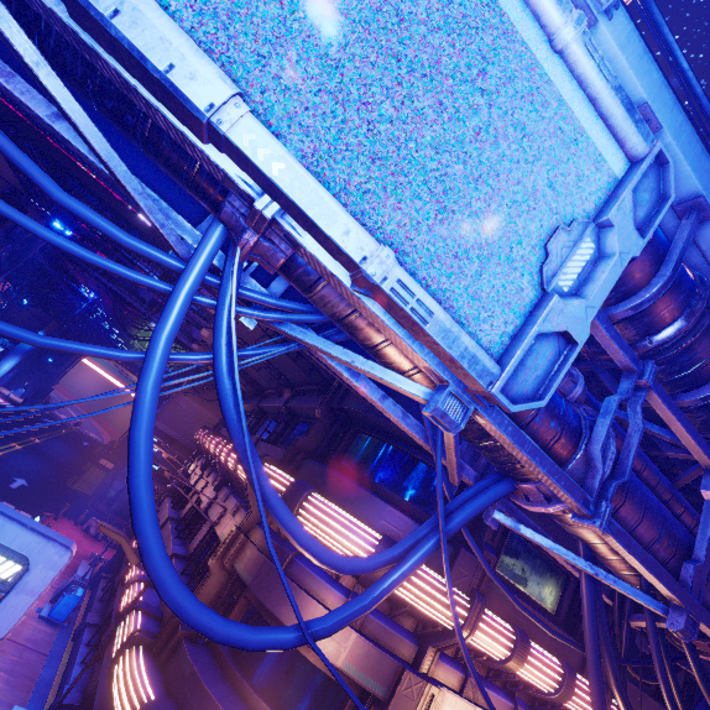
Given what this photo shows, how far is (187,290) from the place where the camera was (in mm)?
3852

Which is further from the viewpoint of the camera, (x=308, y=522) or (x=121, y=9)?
(x=308, y=522)

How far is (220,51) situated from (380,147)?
3.84ft

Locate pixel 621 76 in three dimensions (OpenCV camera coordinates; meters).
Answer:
(3.27, -3.41, 4.68)

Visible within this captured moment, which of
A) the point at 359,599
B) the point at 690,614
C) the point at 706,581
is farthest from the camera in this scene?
the point at 706,581

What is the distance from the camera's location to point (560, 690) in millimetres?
8857

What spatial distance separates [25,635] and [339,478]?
15088 millimetres

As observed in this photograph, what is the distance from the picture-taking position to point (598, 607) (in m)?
6.26

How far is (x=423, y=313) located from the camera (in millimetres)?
2899

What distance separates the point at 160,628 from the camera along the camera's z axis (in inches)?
412

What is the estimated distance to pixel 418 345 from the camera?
376cm

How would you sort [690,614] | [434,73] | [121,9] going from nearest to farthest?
[121,9] → [434,73] → [690,614]

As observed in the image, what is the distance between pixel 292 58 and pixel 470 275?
199cm

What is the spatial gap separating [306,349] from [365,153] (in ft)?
9.27

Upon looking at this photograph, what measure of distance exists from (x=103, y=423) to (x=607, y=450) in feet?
301

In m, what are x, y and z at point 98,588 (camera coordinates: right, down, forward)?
(-12.58, 11.46, 20.12)

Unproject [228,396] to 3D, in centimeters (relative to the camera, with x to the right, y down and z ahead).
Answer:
(-128, 42, 410)

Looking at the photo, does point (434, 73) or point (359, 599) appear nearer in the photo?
point (434, 73)

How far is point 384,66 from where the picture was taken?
2.89m

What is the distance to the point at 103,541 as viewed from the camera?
2786 cm

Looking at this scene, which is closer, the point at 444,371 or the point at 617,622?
the point at 444,371

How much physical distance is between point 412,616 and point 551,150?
29.9 ft

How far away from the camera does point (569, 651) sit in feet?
32.6
